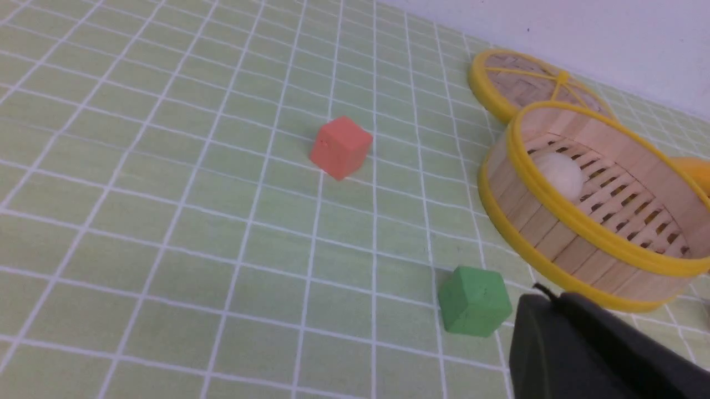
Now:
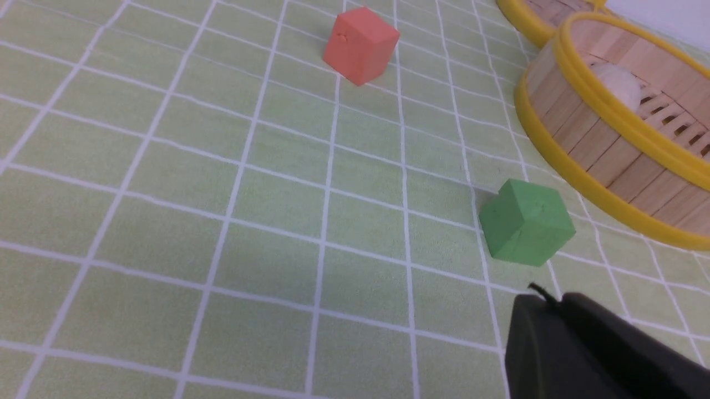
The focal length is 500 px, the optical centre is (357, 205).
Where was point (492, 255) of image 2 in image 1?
[446, 329]
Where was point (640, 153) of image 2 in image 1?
[576, 235]
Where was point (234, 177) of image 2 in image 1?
[232, 275]
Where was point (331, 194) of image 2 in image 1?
[312, 283]
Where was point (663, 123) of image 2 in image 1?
[612, 195]
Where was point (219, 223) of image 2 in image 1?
[220, 316]
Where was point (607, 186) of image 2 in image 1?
[552, 260]
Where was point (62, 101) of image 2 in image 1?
[97, 220]
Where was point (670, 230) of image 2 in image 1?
[610, 297]
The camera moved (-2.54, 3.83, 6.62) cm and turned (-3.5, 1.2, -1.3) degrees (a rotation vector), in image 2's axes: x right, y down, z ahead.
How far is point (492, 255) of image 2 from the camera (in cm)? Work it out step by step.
Match in image 1: (446, 329)
Lens distortion: small
Without the rotation = (446, 329) rotated by (3.5, -1.2, 1.3) degrees = (432, 298)
Shift in x = 432 - 492 = -60 px
Pixels from centre = 432 - 357 = 75 px
Depth = (focal length × move right - pixels from centre × move ahead) / shift = (500 × (-2.54) - 75 × 6.62) / (-60) = (-1270 - 496.5) / (-60) = -1766.5 / (-60) = 29.4 cm
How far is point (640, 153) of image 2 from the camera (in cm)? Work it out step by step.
Match in image 1: (576, 235)
Lens distortion: small
Without the rotation = (576, 235) rotated by (3.5, -1.2, 1.3) degrees = (563, 209)
Shift in x = 563 - 640 = -77 px
Pixels from centre = 563 - 357 = 206 px
Depth = (focal length × move right - pixels from centre × move ahead) / shift = (500 × (-2.54) - 206 × 6.62) / (-77) = (-1270 - 1363.72) / (-77) = -2633.72 / (-77) = 34.2 cm
